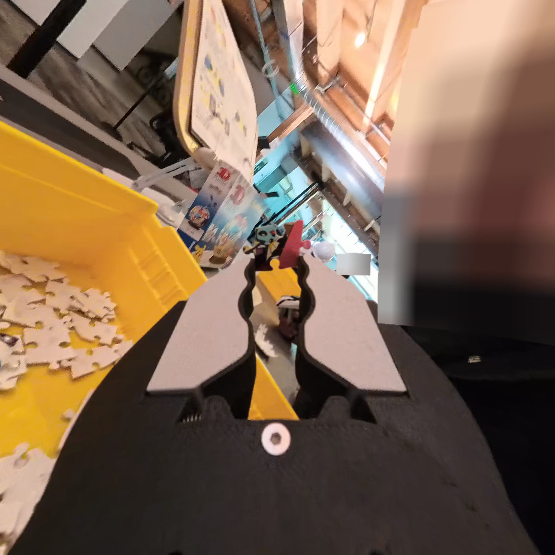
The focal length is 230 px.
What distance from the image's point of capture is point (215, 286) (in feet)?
0.33

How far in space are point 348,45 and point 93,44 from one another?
13.724 ft

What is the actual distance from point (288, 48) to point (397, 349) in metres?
5.08

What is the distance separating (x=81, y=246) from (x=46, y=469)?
0.18 m

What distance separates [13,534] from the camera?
110 mm

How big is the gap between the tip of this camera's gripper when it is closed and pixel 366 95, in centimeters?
510.0

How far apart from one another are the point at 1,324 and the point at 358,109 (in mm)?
5024

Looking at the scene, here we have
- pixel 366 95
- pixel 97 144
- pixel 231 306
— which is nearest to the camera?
pixel 231 306

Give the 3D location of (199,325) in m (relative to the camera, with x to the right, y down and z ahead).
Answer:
(-0.027, 0.017, 0.082)

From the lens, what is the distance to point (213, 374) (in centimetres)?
6.5

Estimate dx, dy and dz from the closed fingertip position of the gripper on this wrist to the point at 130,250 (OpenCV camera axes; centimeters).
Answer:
(-15.8, -1.9, 10.7)

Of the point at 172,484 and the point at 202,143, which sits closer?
the point at 172,484

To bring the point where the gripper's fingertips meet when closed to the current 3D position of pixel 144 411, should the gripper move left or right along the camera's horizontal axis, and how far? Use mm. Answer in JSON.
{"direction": "left", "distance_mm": 33}

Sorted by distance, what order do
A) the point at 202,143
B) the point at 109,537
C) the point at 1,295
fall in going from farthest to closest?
the point at 202,143 → the point at 1,295 → the point at 109,537

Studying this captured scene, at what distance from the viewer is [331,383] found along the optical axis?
6.5 cm

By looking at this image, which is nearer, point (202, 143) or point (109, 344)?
point (109, 344)

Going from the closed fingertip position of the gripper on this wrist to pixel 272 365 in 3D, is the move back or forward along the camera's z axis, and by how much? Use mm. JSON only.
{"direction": "forward", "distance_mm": 340}

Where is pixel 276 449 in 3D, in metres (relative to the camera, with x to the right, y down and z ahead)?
(0.000, 0.036, 0.048)

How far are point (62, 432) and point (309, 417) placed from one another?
31.6 centimetres

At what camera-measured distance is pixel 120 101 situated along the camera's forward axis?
394.0 cm

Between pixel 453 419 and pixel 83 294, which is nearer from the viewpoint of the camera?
pixel 453 419

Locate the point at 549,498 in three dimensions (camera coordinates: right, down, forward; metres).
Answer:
(0.197, 0.160, 0.169)

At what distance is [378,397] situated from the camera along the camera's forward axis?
0.200 feet

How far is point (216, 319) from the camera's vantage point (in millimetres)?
84

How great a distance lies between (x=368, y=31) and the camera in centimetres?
310.5

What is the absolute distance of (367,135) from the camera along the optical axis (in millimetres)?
4155

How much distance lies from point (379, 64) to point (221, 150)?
382.9 centimetres
